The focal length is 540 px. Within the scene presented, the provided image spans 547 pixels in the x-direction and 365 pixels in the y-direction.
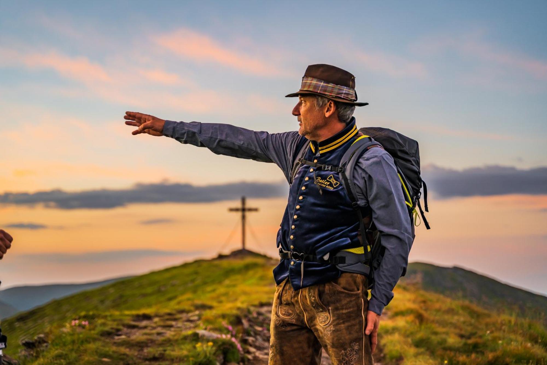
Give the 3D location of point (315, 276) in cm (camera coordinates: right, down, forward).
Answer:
(34, 76, 437)

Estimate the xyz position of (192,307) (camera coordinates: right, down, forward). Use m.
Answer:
(-1.89, 2.93, 12.55)

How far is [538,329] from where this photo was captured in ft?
36.7

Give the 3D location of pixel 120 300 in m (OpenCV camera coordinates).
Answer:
(-7.94, 6.10, 27.75)

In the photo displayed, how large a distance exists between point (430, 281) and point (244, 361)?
42.1 feet

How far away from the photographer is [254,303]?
13.6m

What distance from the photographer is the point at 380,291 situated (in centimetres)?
429

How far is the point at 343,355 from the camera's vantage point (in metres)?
4.21

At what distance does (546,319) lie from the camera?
12.0m

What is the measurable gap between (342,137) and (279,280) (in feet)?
4.43

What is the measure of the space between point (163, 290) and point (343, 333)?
24.3 metres

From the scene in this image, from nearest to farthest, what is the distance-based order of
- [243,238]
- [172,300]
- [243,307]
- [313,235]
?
[313,235]
[243,307]
[172,300]
[243,238]

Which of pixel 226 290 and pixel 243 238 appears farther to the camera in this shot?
pixel 243 238

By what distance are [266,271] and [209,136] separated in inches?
725

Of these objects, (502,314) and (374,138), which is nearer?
(374,138)

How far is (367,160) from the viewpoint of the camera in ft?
14.1

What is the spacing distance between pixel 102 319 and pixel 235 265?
17963mm

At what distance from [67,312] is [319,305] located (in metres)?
26.7

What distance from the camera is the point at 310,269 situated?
439 cm

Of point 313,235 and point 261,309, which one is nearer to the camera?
point 313,235

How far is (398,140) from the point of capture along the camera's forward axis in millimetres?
4758

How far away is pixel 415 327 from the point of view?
11.4 metres

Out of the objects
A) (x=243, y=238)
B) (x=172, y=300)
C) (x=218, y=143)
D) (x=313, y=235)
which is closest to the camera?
(x=313, y=235)
